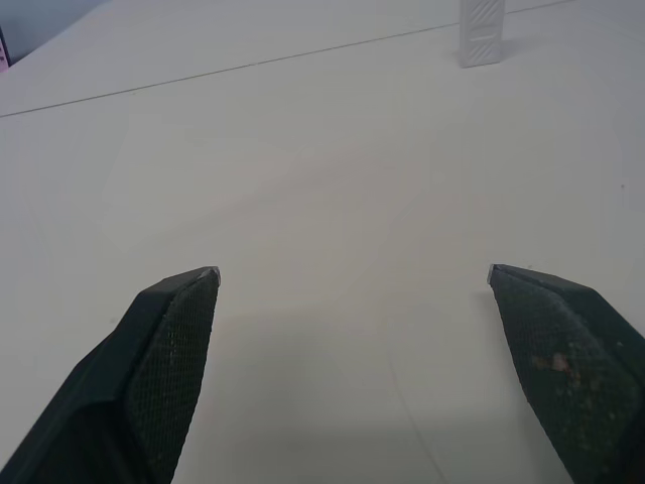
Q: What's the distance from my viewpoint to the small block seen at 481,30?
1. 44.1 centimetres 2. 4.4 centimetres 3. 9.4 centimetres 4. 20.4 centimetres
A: 4. 20.4 centimetres
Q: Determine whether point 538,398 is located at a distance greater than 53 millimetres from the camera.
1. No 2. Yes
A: 2. Yes
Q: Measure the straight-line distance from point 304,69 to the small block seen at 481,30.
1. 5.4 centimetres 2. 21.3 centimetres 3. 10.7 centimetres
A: 3. 10.7 centimetres
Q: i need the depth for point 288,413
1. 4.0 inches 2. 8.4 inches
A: 1. 4.0 inches
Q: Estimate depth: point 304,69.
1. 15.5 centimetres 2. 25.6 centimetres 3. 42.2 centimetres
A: 2. 25.6 centimetres
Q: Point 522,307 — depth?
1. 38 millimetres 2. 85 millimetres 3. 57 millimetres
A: 2. 85 millimetres
